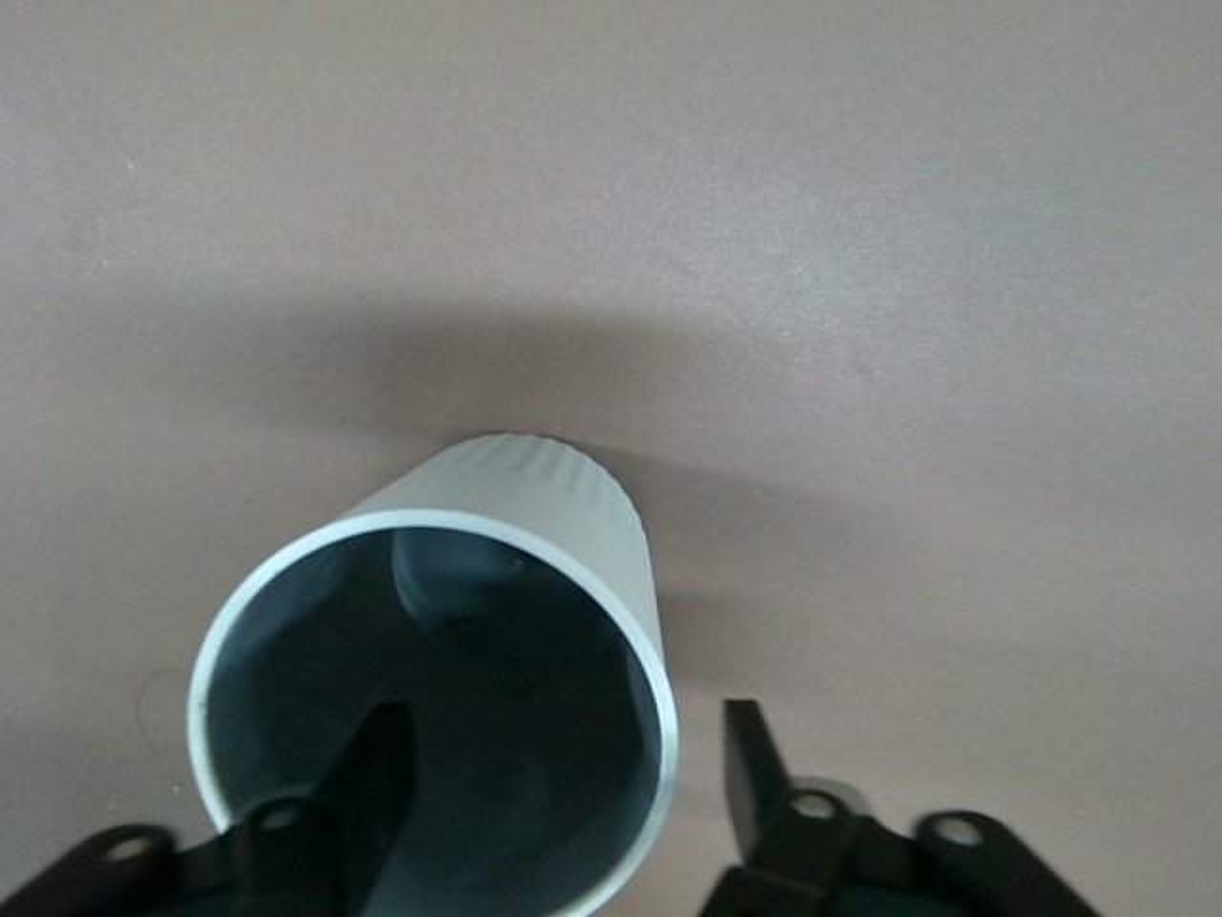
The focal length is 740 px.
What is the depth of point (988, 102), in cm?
18.6
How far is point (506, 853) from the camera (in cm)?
14.6
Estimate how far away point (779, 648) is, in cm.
21.9
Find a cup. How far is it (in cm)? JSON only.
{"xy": [482, 593], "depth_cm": 21.1}
